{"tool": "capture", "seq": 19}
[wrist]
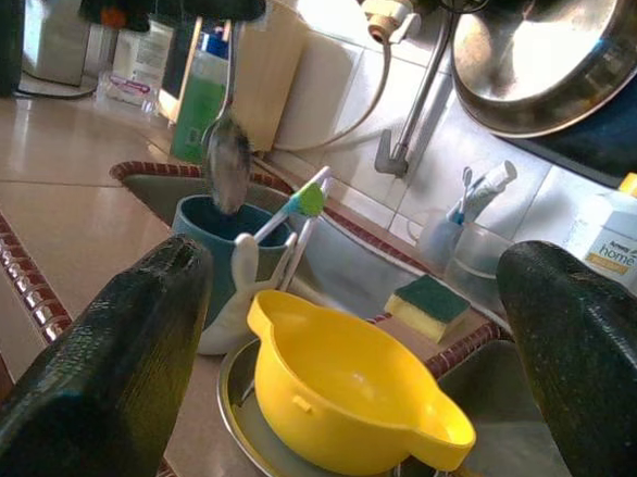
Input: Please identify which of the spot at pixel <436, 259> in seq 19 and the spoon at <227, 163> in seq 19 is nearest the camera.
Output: spoon at <227, 163> in seq 19
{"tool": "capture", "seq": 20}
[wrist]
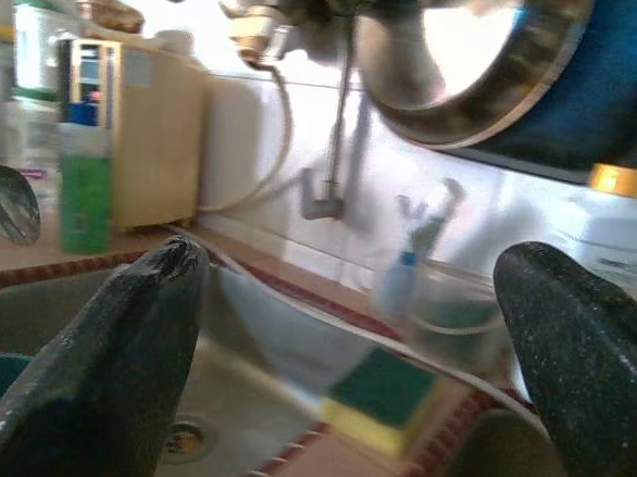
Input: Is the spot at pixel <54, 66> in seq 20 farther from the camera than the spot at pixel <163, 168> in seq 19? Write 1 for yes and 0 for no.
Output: 1
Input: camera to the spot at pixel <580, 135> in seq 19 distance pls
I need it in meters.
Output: 0.534
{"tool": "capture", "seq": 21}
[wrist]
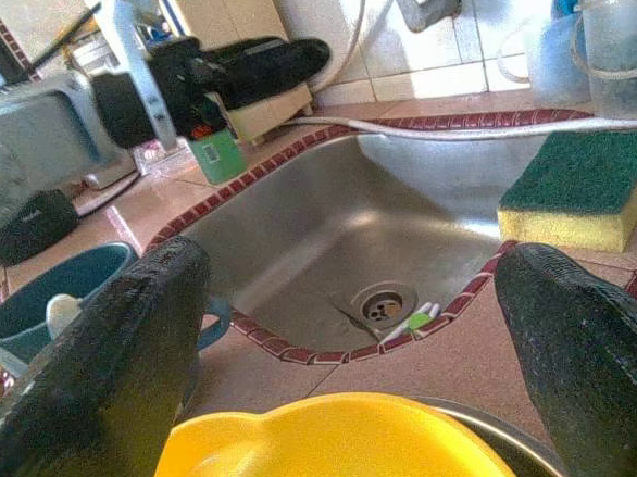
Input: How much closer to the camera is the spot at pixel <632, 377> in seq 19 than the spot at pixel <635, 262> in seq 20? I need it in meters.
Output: 0.294
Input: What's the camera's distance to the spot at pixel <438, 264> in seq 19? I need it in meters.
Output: 0.637
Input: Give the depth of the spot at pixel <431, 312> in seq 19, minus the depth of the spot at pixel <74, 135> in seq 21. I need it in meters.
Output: 0.216
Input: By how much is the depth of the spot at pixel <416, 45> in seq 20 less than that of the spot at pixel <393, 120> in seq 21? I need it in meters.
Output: 0.101
